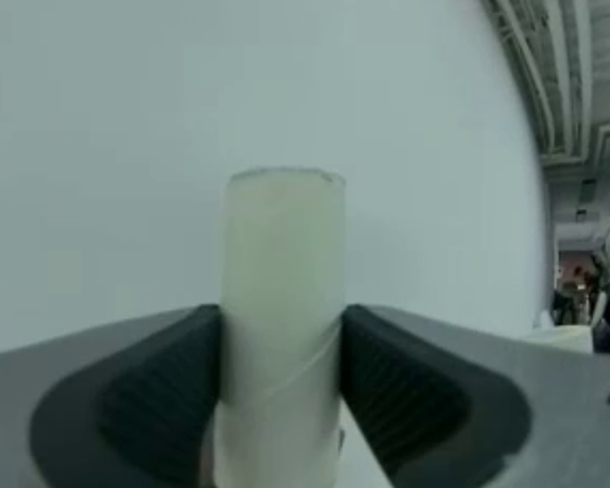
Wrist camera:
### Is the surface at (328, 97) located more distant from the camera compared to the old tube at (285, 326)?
Yes

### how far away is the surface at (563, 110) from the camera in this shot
204.8 centimetres.

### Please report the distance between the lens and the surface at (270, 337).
Looks like 11.0 centimetres.

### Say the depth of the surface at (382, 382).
The depth is 9.9 centimetres.

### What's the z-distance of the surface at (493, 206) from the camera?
It's roughly 89.7 centimetres from the lens.

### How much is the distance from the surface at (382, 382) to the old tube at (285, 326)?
About 3.4 centimetres, straight-line.

